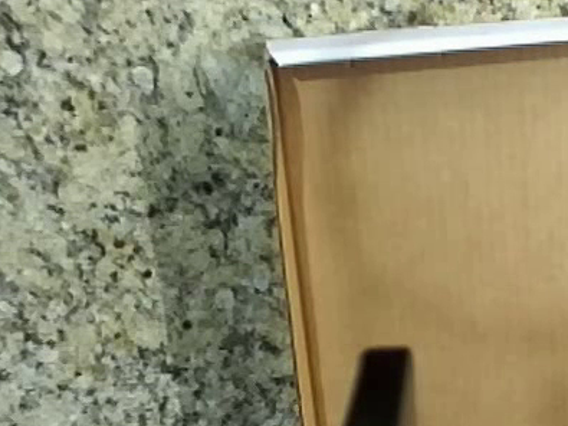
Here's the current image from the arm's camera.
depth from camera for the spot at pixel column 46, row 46 513 mm
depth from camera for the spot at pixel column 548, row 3 520 mm
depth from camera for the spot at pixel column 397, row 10 517 mm
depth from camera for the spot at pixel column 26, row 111 521 mm
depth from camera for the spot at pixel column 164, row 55 518 mm
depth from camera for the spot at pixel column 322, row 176 536 mm
